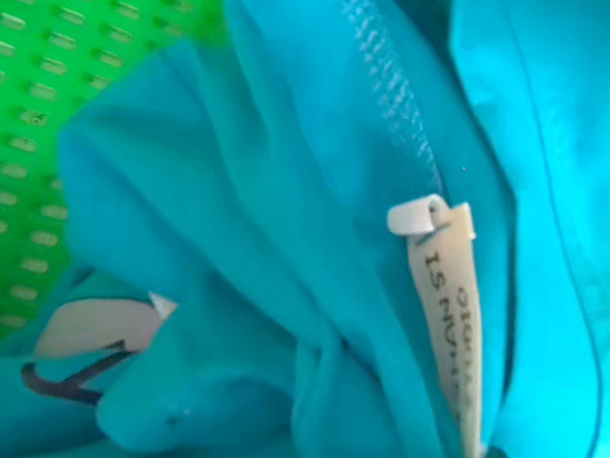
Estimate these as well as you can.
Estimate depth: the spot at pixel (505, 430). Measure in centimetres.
9.0 centimetres or so.
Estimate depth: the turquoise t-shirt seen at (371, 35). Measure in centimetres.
9.3 centimetres or so.
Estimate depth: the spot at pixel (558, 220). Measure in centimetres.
9.7 centimetres or so.
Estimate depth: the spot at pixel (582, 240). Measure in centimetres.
9.8 centimetres or so.
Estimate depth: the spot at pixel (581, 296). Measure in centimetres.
9.5 centimetres or so.
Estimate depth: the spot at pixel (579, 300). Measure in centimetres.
9.5 centimetres or so.
